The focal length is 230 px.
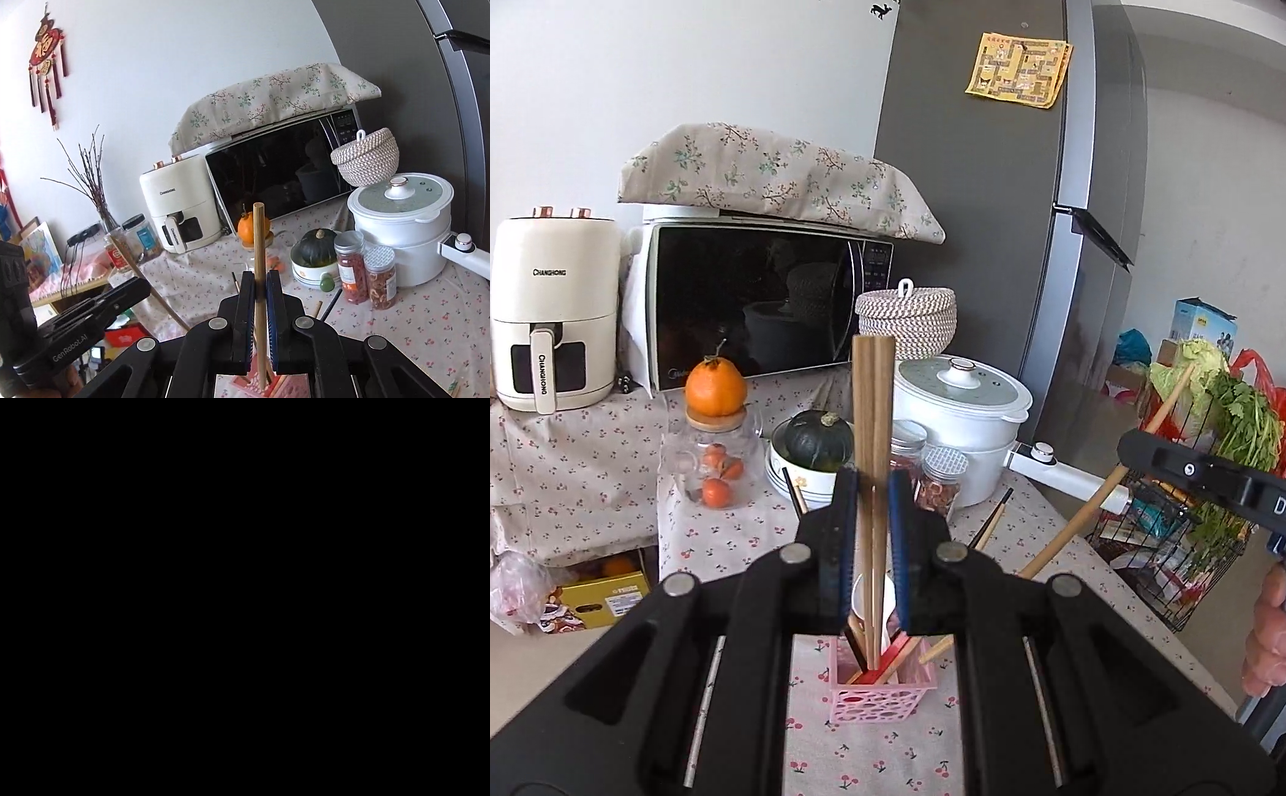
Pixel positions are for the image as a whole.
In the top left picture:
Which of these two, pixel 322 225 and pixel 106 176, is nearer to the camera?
pixel 322 225

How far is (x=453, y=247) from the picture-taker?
0.921ft

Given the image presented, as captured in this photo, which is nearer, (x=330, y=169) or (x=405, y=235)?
(x=405, y=235)

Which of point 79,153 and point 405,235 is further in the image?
point 79,153

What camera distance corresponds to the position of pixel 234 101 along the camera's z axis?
0.571 meters

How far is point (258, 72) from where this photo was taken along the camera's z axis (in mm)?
855

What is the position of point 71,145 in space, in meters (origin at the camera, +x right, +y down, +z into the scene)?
(-0.838, -0.274, 0.879)

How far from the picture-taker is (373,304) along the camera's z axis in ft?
1.221

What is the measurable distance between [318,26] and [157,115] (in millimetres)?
799

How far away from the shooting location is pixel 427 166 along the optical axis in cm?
54.7

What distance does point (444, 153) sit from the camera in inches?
17.93

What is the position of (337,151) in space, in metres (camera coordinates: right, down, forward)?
(0.212, -0.115, 0.508)

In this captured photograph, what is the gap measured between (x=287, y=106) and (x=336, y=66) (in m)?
0.191

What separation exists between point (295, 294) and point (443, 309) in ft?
1.116

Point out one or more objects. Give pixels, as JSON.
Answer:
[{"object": "single pale wooden chopstick", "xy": [259, 240]}]

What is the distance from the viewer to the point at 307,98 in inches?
22.30

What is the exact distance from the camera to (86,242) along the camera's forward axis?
96.3 centimetres

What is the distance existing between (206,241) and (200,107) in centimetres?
41.9
